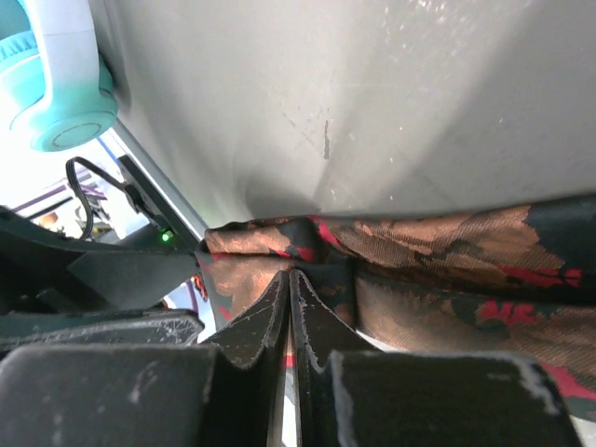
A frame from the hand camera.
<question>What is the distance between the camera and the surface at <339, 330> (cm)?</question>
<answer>8.6 centimeters</answer>
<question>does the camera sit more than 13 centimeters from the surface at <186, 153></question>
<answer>yes</answer>
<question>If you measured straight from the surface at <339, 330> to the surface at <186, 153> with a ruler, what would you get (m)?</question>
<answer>0.179 meters</answer>
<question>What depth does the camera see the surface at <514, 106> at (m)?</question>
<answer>0.072 meters</answer>
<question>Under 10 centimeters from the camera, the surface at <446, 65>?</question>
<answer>yes</answer>
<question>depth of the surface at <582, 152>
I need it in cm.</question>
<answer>6.8 centimeters</answer>
